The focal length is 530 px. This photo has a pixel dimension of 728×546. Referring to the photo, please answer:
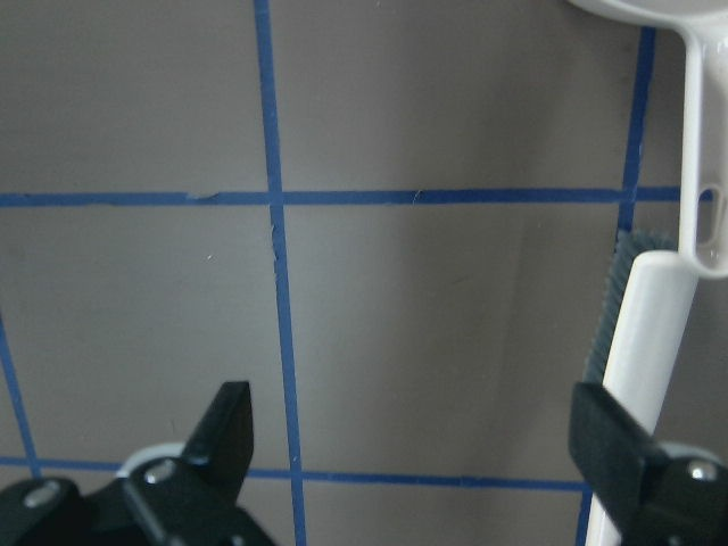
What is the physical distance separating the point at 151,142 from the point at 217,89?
0.196 ft

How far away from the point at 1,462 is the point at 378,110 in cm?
42.9

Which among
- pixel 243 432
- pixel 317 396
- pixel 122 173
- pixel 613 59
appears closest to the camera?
pixel 243 432

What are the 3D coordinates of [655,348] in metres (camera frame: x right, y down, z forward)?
(0.171, 0.046, 0.314)

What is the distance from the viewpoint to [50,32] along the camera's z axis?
0.344 metres

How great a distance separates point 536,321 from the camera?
0.373m

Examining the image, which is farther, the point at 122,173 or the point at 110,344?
the point at 110,344

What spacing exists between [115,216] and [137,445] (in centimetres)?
18.8

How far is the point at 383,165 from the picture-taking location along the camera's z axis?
353 mm

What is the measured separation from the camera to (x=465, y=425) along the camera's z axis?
39.7 cm

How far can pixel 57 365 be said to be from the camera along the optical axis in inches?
16.43

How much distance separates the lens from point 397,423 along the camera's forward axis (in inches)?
15.84

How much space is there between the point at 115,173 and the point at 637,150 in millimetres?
351

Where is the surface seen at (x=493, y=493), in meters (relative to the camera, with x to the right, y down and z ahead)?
(0.096, 0.172, 0.408)

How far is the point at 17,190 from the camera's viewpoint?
377 millimetres

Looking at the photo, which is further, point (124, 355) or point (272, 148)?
point (124, 355)

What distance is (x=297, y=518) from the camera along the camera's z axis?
431 millimetres

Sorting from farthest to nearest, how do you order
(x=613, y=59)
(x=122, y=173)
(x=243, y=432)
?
(x=122, y=173) > (x=613, y=59) > (x=243, y=432)

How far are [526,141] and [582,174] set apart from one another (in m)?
0.043

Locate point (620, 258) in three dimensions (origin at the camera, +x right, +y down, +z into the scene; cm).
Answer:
(17.0, -0.9, 35.5)

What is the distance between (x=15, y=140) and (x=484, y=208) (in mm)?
329

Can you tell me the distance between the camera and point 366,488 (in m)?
0.418

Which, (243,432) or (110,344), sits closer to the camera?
(243,432)
